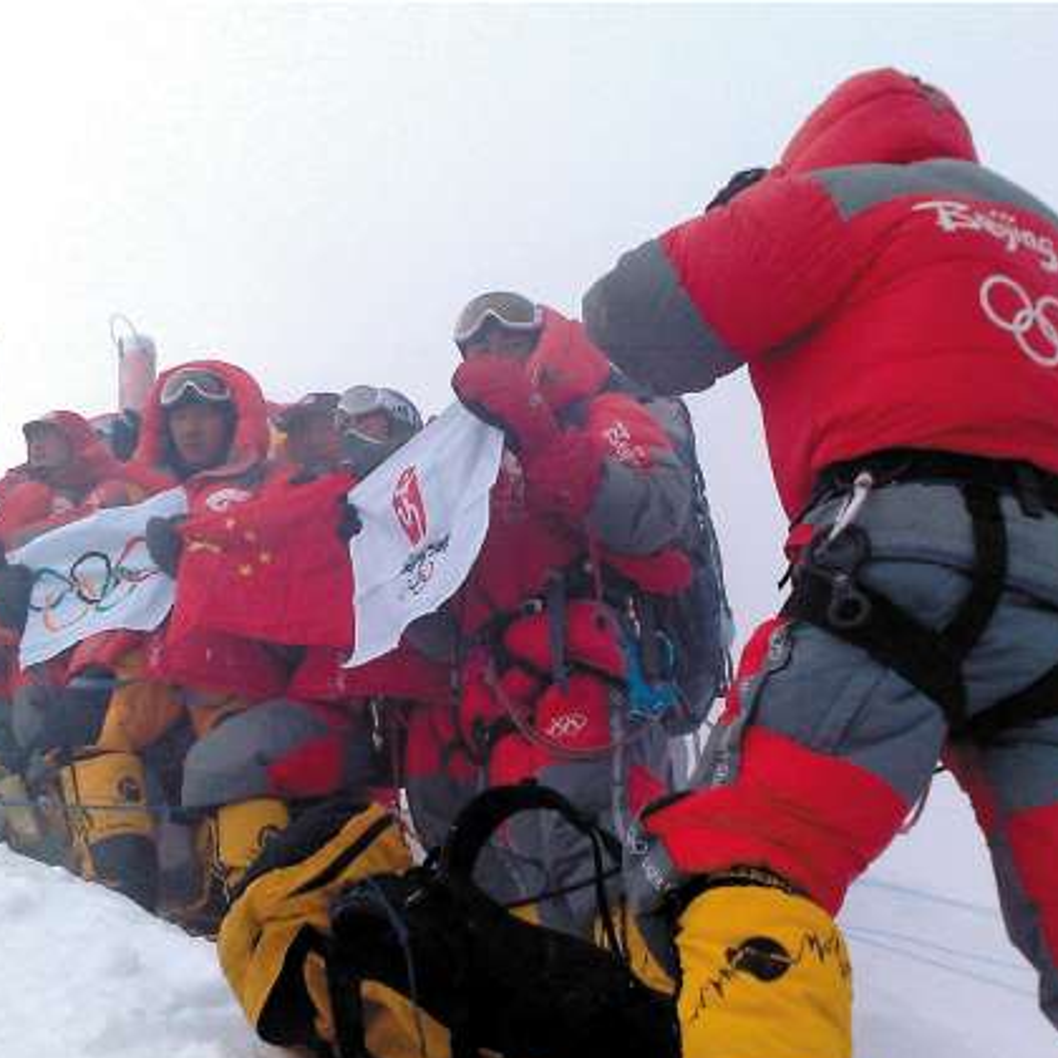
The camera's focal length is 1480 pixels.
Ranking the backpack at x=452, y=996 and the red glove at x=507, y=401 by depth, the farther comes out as the red glove.
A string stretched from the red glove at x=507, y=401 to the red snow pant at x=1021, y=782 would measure 1.4 m.
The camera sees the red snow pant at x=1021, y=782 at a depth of 1.9 m.
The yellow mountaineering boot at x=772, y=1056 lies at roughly 1.6 m from the camera.
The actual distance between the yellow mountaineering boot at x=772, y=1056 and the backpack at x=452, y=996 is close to 0.6 m.
